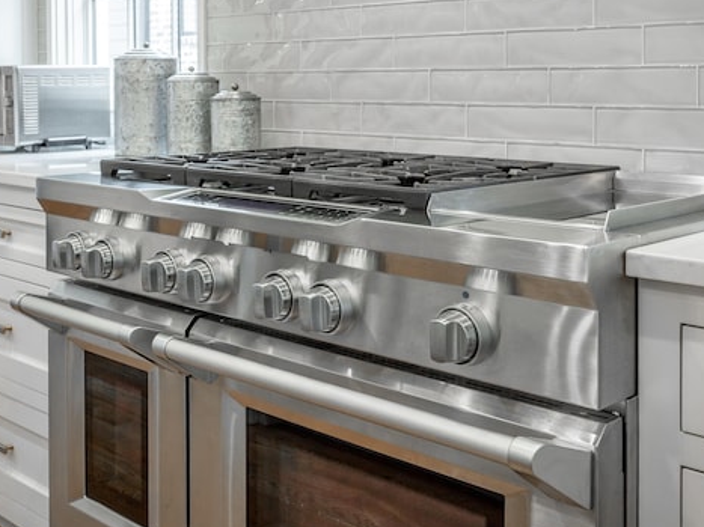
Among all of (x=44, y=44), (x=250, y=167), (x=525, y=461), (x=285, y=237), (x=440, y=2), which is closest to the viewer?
(x=525, y=461)

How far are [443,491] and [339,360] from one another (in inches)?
9.3

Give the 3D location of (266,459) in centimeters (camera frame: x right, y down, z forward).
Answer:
(-13, 30, 159)

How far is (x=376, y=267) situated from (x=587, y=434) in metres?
0.35

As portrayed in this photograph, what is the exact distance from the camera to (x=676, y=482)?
1.20m

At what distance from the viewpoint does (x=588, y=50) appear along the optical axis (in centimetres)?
194

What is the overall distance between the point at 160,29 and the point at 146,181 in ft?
4.83

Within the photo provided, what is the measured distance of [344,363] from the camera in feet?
4.73

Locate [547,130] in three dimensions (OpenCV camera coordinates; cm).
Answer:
(38, -26, 202)

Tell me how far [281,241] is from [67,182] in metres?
0.65

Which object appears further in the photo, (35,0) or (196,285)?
(35,0)

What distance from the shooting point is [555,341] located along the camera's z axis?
3.89 feet

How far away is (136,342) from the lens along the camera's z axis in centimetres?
172

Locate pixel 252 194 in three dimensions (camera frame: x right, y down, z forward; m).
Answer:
(-0.16, -0.11, 1.65)

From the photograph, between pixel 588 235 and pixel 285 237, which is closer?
pixel 588 235

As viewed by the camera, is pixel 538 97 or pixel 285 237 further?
pixel 538 97

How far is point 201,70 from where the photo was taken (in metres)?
2.79

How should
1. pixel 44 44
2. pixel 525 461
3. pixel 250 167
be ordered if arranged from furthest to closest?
pixel 44 44, pixel 250 167, pixel 525 461

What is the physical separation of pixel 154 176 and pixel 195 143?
62 cm

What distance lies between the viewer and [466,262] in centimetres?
125

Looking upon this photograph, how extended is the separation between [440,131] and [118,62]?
3.07ft

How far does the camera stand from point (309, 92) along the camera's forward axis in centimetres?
250

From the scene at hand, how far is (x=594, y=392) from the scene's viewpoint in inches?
45.8
